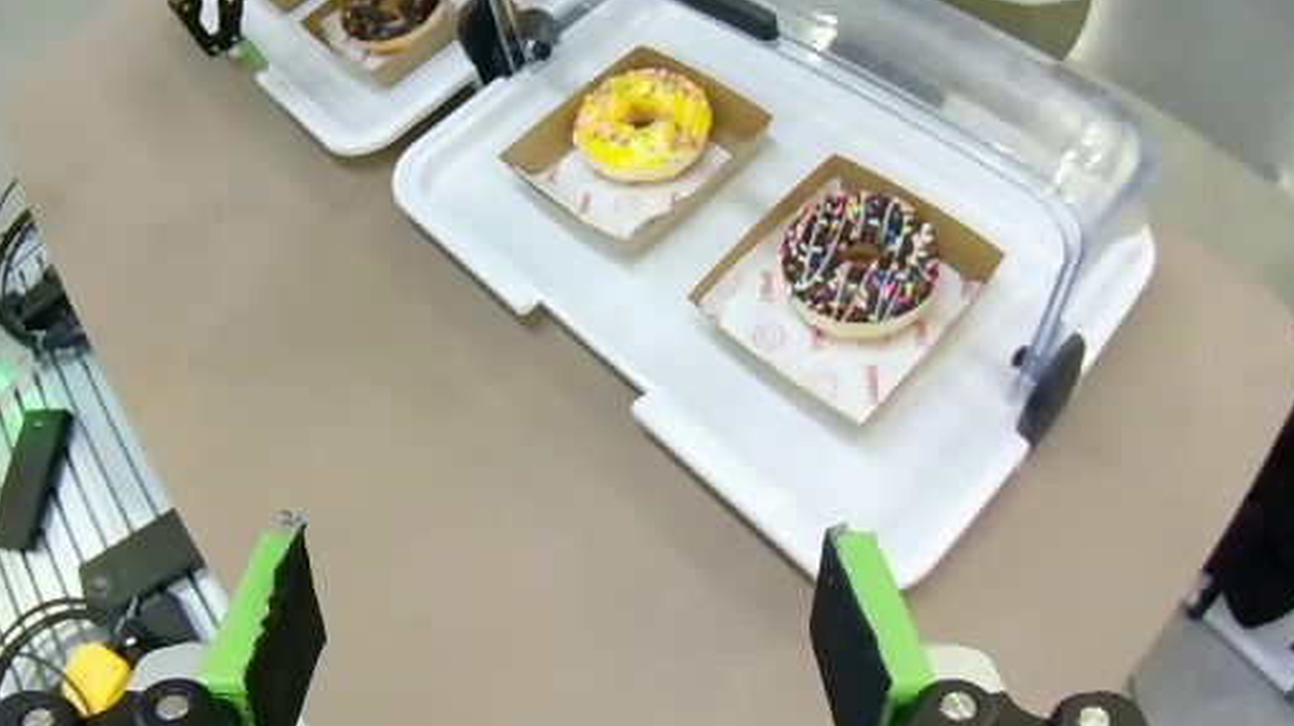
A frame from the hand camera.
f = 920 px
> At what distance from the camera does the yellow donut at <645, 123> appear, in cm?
62.5 centimetres
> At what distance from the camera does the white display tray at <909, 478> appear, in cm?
44.7 centimetres
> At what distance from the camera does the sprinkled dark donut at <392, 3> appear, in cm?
78.8 centimetres
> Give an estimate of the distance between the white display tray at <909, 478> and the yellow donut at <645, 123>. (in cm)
30.2 centimetres
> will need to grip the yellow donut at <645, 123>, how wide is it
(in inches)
3.5 inches
